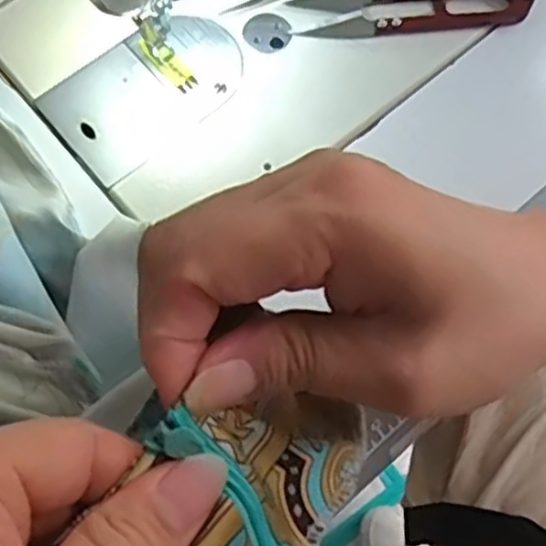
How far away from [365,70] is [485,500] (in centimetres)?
34.3

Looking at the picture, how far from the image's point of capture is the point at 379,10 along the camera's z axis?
1.178 feet

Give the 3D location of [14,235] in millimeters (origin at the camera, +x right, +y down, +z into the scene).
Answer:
(-107, -15, 297)

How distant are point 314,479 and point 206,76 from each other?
218 mm

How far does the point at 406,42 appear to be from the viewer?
1.159 feet

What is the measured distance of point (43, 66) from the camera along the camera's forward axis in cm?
35.5

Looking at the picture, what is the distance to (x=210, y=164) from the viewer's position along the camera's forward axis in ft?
1.103

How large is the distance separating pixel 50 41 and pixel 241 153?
0.382ft

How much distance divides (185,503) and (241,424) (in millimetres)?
29

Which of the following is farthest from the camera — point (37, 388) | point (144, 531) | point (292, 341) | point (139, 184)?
point (139, 184)

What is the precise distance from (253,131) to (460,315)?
0.625 feet

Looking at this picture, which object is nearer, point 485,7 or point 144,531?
point 144,531

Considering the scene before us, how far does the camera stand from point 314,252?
0.565ft

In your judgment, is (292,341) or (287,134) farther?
(287,134)

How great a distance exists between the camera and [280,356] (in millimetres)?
190

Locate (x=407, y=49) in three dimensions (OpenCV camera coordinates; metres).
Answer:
(0.067, -0.111, 0.353)

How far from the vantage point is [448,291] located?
175mm

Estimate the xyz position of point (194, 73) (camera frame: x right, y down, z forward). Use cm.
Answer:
(-3.9, -9.9, 35.3)

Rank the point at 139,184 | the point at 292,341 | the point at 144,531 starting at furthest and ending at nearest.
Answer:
1. the point at 139,184
2. the point at 292,341
3. the point at 144,531

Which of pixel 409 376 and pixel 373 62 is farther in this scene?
pixel 373 62

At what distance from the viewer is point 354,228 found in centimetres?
17.0

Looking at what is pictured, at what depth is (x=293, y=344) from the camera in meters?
0.190

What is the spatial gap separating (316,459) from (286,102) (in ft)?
0.640
